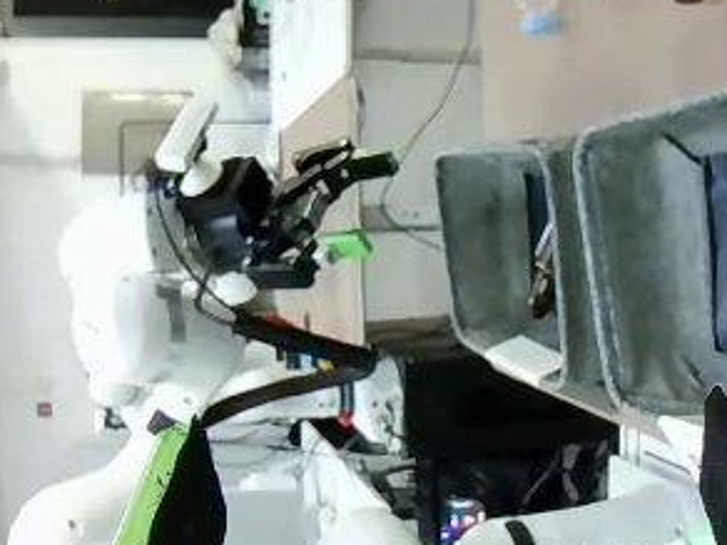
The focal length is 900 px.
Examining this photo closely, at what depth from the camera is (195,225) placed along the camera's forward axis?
733 millimetres

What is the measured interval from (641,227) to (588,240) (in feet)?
0.160

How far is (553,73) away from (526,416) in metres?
1.285

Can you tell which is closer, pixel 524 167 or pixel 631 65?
pixel 631 65

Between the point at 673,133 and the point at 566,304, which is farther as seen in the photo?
the point at 566,304

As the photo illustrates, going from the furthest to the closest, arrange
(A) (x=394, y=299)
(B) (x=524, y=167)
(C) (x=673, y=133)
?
(A) (x=394, y=299) → (B) (x=524, y=167) → (C) (x=673, y=133)

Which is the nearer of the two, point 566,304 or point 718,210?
point 718,210

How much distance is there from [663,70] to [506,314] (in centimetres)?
36.0

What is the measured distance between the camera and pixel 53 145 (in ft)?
17.930

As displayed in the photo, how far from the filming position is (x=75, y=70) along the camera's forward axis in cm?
547.4

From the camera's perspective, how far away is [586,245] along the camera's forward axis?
685 mm

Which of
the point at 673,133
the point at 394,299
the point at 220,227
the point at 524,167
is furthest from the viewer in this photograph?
the point at 394,299

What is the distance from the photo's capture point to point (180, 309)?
2.630 ft

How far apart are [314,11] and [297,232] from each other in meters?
1.539

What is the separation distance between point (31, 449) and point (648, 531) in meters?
5.245

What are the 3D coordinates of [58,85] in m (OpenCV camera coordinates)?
(-1.949, -1.160, 5.457)

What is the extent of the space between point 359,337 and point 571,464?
0.710m

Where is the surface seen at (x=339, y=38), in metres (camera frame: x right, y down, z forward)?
(-0.055, -0.511, 1.942)

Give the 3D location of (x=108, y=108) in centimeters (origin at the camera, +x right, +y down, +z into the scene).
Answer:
(-162.2, -102.0, 551.8)

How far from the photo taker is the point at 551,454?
2.224 m

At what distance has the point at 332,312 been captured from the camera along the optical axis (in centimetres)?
214.6

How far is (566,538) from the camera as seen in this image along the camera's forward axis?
944 millimetres

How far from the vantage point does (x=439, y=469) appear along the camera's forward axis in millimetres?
2233
